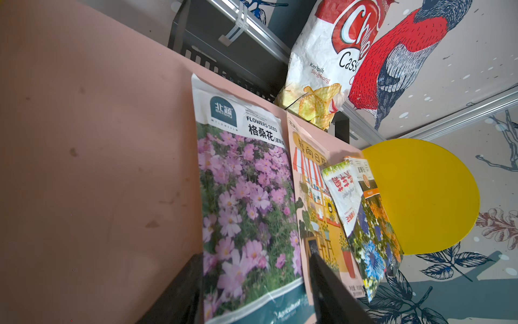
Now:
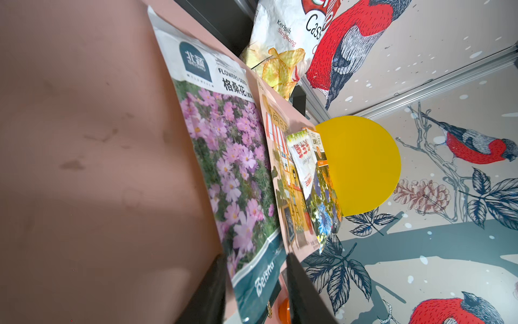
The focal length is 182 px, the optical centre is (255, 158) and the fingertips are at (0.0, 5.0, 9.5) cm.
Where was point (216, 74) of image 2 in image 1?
[243, 120]
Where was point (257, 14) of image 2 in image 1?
[291, 61]
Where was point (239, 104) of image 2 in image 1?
[263, 147]
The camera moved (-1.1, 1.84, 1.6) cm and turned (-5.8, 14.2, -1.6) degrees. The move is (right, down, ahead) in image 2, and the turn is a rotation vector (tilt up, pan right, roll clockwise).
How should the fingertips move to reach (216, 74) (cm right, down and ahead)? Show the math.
Match in image 1: (243, 120)
Lens distortion: small, but non-square pixels can throw off triangulation
Depth ~ 13.4 cm
Right of the camera ~ -2.9 cm
Down from the camera ~ -5.8 cm
From the fingertips = (right, down, depth) - fingertips = (-2.9, -5.8, 13.4) - (0.0, 5.0, 9.5) = (-2.9, -10.8, 3.9) cm
Between the fingers? no
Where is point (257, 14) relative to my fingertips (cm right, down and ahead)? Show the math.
Match in image 1: (291, 61)
Lens distortion: small, but non-square pixels can throw off triangulation
Depth ~ 23.1 cm
Right of the camera ~ 0.3 cm
Down from the camera ~ -17.1 cm
From the fingertips = (right, down, depth) - fingertips = (0.3, -17.1, 23.1) - (0.0, 5.0, 9.5) = (0.3, -22.1, 13.6) cm
Between the fingers? no
